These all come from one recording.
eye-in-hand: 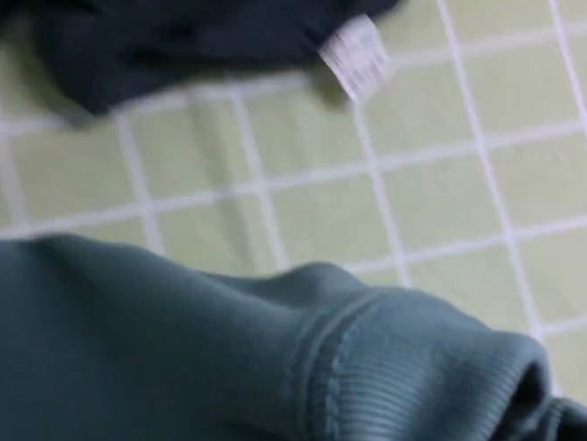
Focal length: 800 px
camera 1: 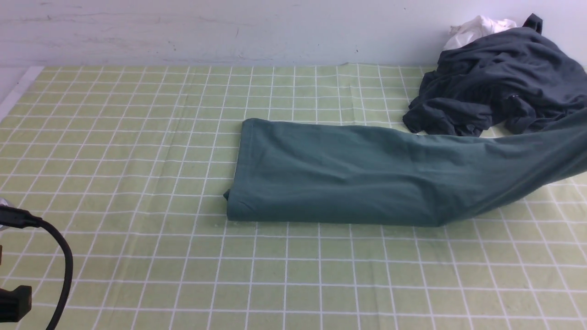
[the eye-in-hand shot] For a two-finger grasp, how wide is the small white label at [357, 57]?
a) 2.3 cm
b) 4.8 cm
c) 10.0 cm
a)
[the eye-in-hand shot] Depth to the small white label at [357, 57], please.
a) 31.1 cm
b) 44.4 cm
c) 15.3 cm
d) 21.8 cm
a)
